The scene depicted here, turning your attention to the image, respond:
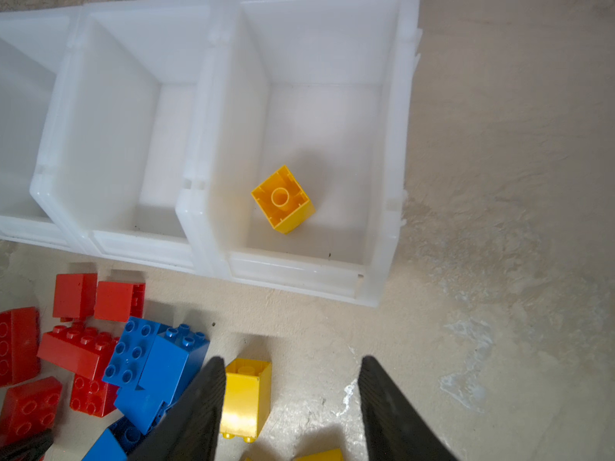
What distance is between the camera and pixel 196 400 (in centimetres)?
7.1

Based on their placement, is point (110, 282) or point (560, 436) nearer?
point (560, 436)

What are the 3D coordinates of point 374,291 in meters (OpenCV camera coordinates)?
(0.042, 0.037, 0.170)

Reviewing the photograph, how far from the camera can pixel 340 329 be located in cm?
21.0

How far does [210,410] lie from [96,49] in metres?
0.252

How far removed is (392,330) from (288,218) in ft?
0.377

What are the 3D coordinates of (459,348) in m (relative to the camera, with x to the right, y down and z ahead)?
(0.110, 0.080, 0.197)

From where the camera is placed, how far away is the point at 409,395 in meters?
0.198

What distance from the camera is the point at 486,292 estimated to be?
0.199 metres

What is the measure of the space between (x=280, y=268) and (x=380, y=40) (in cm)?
16.2

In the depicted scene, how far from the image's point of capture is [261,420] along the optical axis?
19.0cm

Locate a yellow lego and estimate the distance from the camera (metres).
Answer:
(247,395), 0.184 metres

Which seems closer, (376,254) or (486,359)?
(376,254)

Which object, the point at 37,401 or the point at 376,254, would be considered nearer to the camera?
the point at 376,254

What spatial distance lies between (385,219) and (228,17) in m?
0.158

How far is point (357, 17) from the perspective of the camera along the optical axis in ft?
0.538

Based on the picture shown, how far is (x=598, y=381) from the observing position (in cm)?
18.3

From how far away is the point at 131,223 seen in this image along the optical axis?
0.242 meters
